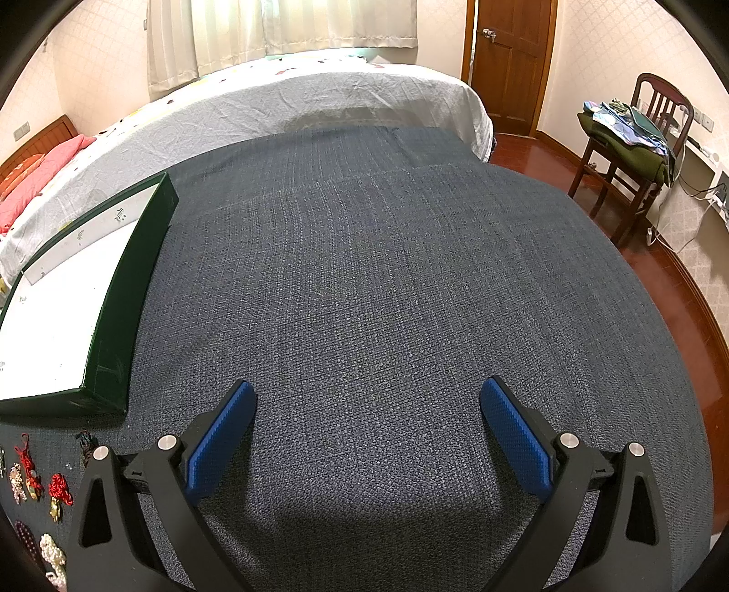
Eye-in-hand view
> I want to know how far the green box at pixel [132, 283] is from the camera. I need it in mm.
The green box at pixel [132, 283] sits about 133 millimeters away.
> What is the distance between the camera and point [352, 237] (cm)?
Close to 17.3 centimeters.
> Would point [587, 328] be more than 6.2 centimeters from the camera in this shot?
Yep.
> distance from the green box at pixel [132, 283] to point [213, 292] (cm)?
My estimate is 6.3 centimeters.
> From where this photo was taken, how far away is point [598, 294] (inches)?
5.6 inches.
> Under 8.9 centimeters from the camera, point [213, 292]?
Nope.
